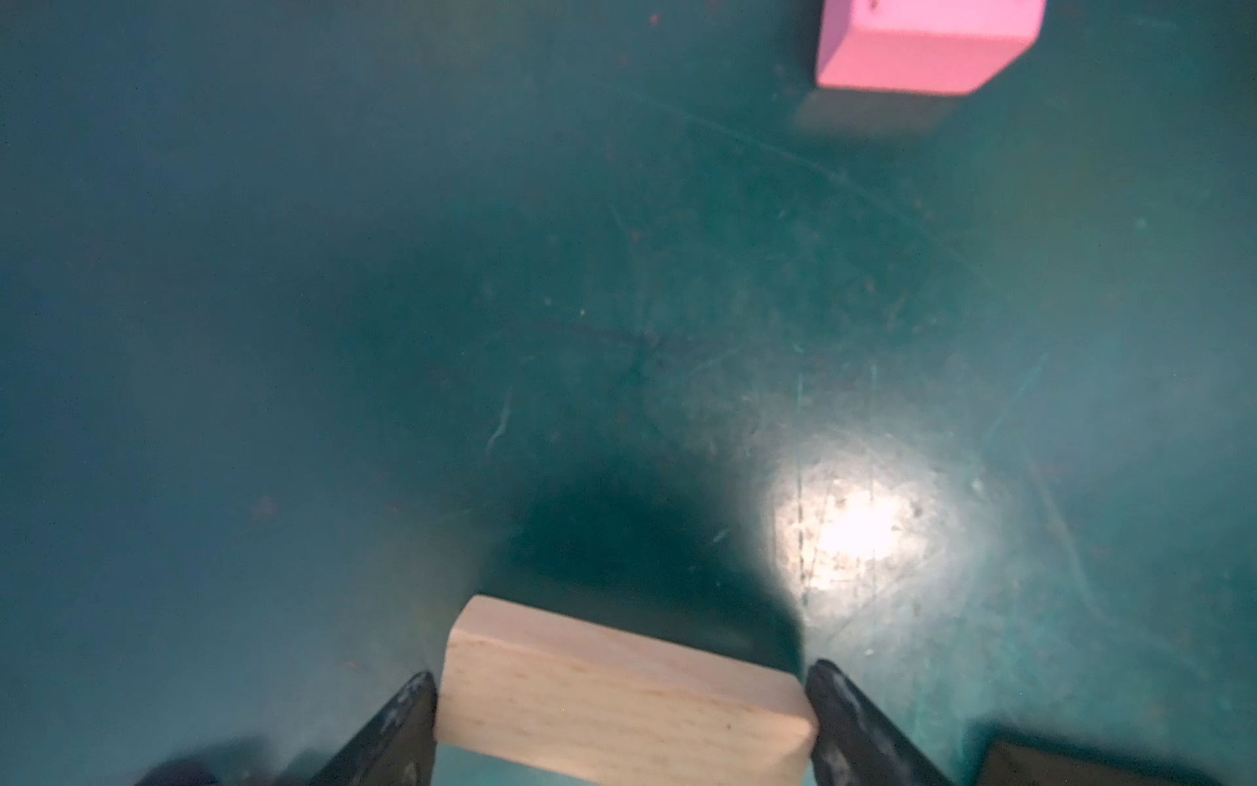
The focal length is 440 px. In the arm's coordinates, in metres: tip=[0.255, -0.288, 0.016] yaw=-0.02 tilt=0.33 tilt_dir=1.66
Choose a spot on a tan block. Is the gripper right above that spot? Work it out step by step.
Tan block: at (613, 708)
Where the gripper would land: (617, 679)
Gap right in the picture ≈ 0.000 m
Gap up in the picture ≈ 0.004 m
Picture right, in the arm's axes = (cos(yaw), sin(yaw)) = (cos(-0.02), sin(-0.02)) = (1.000, -0.020)
Picture up, in the arm's axes = (-sin(yaw), cos(yaw)) = (0.020, 1.000)
Move = gap right · picture right + gap up · picture up = 0.000 · (1.000, -0.020) + 0.004 · (0.020, 1.000) = (0.000, 0.004) m
New position = tip + move = (0.255, -0.288) + (0.000, 0.004) = (0.255, -0.284) m
Length of the move = √(0.000² + 0.004²) = 0.004 m
Lined up (within 0.02 m)? 0.004 < 0.02, so yes
